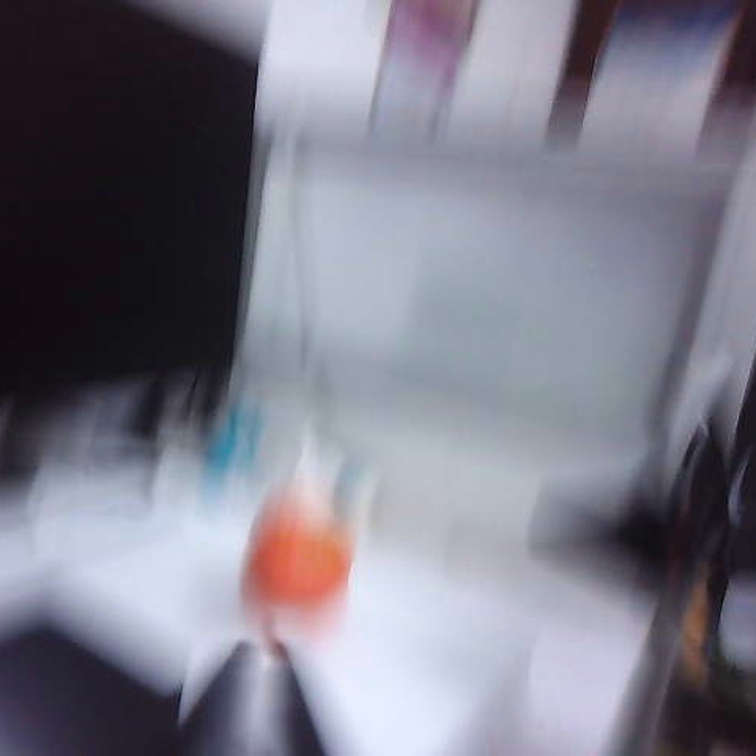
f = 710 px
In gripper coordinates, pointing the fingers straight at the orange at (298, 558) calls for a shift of 0.02 meters left and 0.26 meters down.
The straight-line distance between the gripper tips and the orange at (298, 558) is 0.39 meters.
